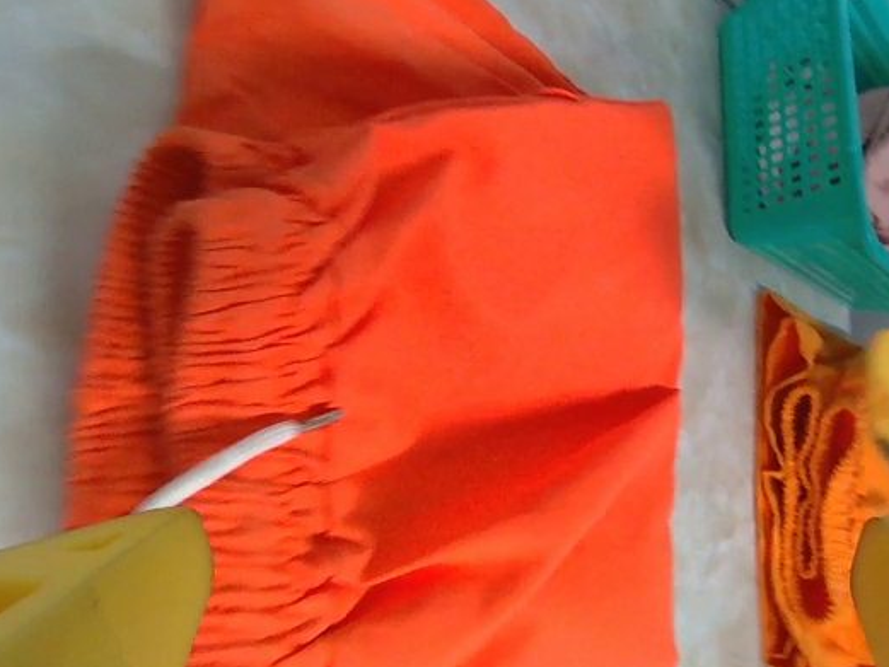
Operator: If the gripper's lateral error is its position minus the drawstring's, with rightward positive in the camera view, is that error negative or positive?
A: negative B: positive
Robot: B
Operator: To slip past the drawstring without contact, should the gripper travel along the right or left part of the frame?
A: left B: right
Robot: B
